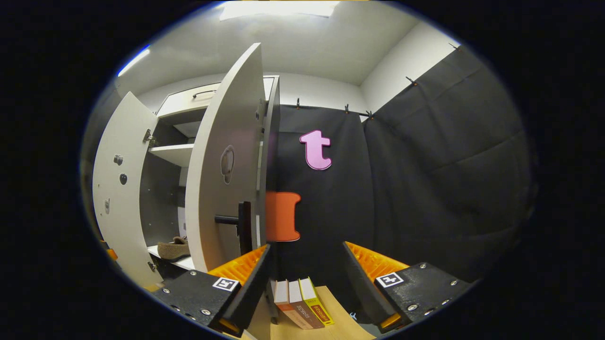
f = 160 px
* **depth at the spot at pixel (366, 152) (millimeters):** 809
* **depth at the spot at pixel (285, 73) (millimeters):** 1385
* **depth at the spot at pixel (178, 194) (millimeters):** 563
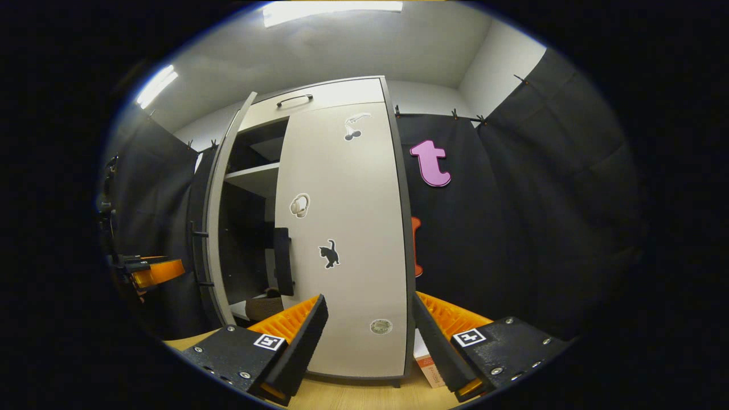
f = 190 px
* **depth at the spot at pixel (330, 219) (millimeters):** 328
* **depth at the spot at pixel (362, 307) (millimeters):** 290
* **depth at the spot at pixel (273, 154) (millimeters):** 627
